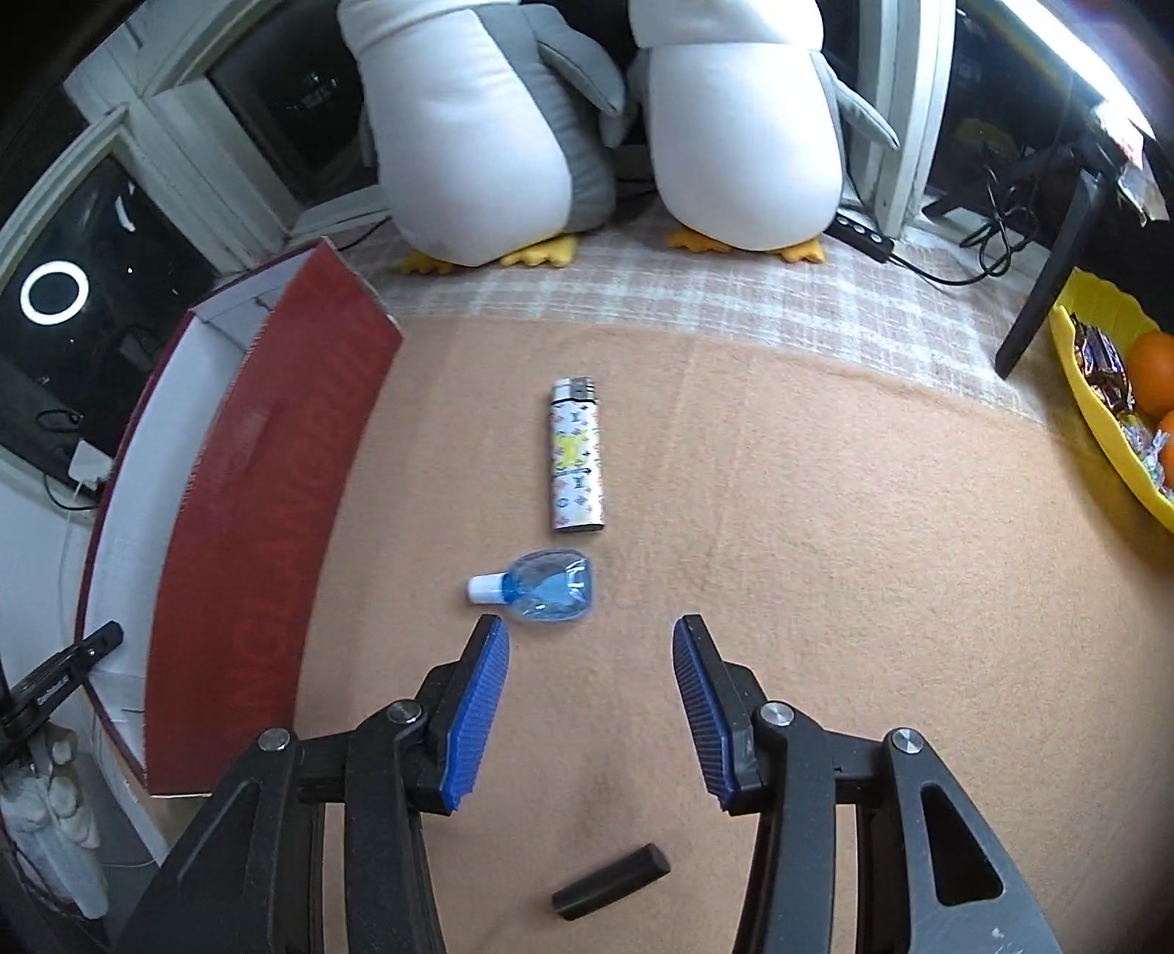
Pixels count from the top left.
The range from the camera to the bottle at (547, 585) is 19.4 centimeters.
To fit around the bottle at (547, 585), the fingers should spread 3.0 centimeters.
